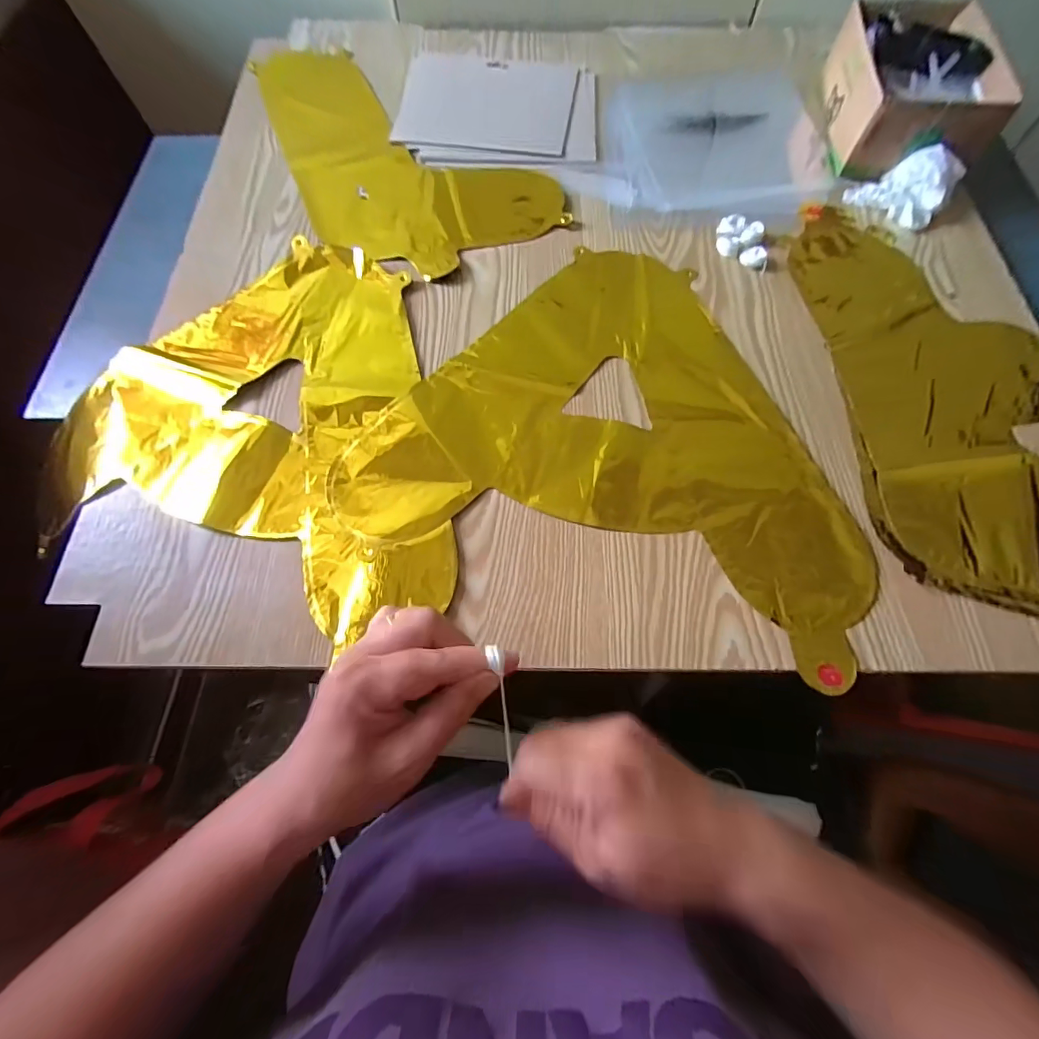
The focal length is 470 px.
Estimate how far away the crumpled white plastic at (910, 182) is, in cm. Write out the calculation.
Endpoints: (847, 206), (950, 150)
Physical span ≈ 11.6 cm
Apparent span = √((950 - 847)² + (206 - 150)²) = 117 px
Depth = focal length · physical span / apparent span = 470 · 11.6 / 117 = 46.6 cm
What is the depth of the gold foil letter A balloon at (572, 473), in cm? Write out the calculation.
Endpoints: (365, 431), (876, 604)
Physical span ≈ 44.3 cm
Apparent span = √((876 - 365)² + (604 - 431)²) = 539 px
Depth = focal length · physical span / apparent span = 470 · 44.3 / 539 = 38.6 cm
